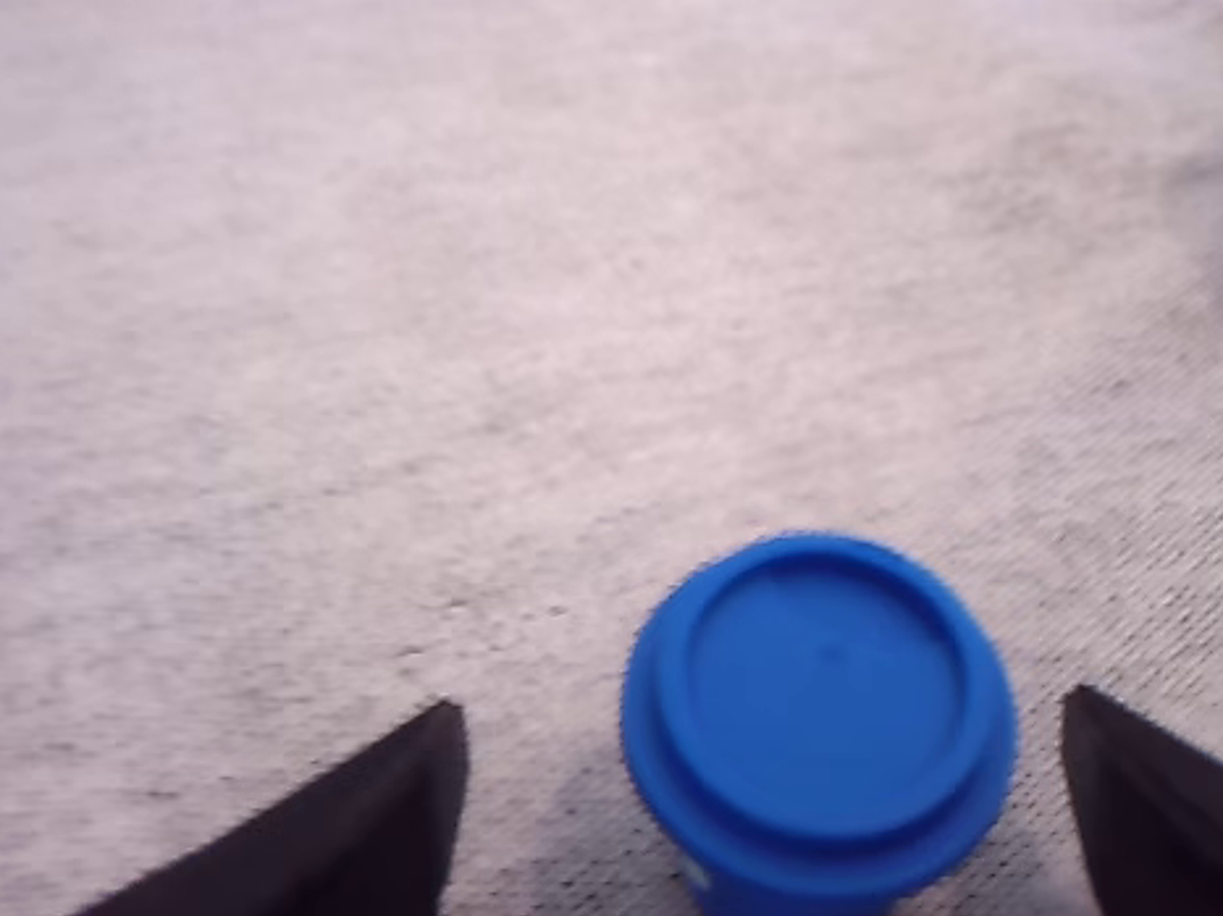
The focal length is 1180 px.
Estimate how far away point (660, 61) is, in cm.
24.1
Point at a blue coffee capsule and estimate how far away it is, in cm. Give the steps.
Position in the image: (820, 736)
Endpoints: (728, 557), (911, 894)
Apparent size = √((911 − 728)² + (894 − 557)²) = 383 px
Physical size ≈ 3.4 cm
Distance from the camera = focal length × physical size ÷ apparent size = 1180 × 3.4 ÷ 383 = 10.5 cm
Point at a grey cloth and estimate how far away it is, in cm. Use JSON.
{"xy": [520, 221], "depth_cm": 20.7}
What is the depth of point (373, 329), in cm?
18.8
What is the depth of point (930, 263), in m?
0.203
